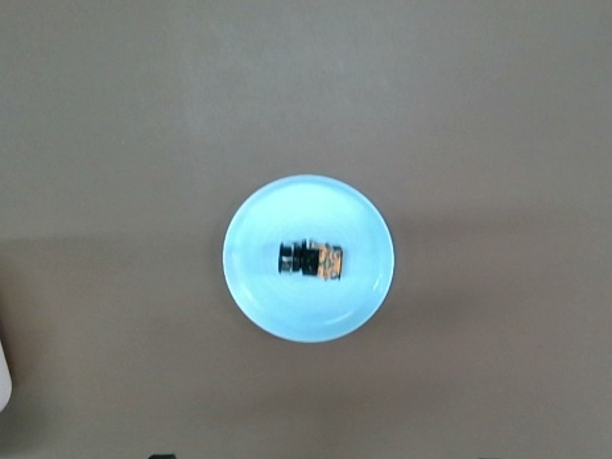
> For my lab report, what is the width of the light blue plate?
It measures about 7.3 in.
